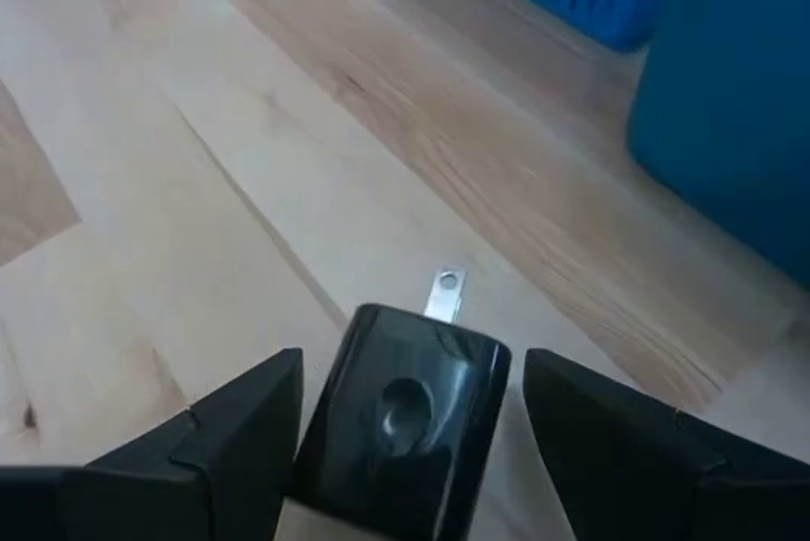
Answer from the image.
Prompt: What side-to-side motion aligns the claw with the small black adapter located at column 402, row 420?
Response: Left: 0.5 cm.

